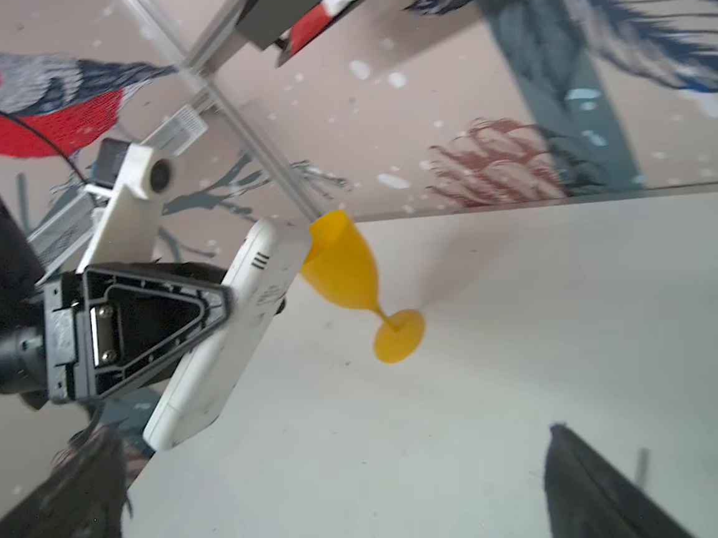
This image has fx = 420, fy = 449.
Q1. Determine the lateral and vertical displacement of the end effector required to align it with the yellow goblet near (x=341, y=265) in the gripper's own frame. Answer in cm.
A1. 0.8 right; 16.1 down

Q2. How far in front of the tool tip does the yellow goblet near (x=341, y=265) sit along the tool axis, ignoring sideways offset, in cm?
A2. 30.6

